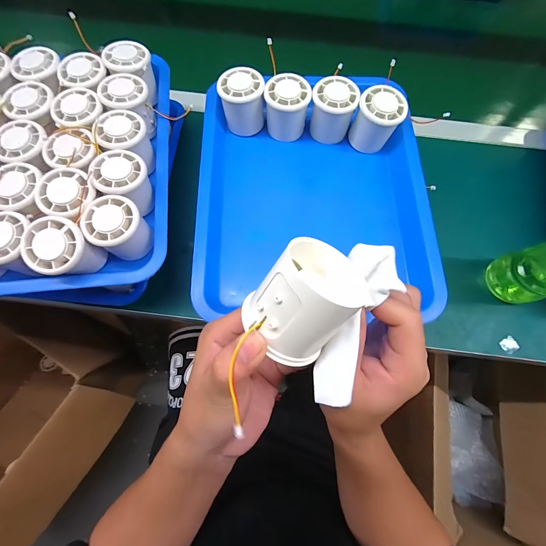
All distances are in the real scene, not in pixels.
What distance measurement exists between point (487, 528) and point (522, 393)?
1.167 feet

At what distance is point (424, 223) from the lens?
309 mm

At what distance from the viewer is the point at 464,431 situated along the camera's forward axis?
863mm

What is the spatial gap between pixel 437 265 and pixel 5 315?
32.73 inches

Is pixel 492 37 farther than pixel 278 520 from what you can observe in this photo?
Yes

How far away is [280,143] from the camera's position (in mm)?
376

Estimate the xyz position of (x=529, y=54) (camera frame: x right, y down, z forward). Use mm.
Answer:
(688, -584, 737)

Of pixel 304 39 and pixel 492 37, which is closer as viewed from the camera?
pixel 492 37

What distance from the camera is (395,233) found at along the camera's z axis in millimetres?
333

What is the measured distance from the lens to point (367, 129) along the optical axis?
1.117ft

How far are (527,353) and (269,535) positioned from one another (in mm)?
393

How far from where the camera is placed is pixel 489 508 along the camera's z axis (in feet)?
2.58

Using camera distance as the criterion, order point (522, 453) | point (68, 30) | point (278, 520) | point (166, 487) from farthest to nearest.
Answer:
1. point (68, 30)
2. point (522, 453)
3. point (278, 520)
4. point (166, 487)

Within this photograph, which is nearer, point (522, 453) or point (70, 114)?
point (70, 114)

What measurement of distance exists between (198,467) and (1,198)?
326 millimetres

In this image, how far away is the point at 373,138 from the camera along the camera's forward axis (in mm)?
347

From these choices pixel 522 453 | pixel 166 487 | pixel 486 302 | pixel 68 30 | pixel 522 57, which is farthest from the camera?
pixel 68 30

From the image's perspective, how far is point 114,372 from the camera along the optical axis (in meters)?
0.73

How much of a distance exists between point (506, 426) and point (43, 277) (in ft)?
3.38

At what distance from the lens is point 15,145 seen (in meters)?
0.31

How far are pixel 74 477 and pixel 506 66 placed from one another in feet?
5.21

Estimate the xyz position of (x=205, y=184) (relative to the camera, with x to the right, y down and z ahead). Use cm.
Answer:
(-7.8, -10.2, 31.9)

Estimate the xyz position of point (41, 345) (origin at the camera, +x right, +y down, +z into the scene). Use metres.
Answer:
(-0.525, 0.165, 0.623)
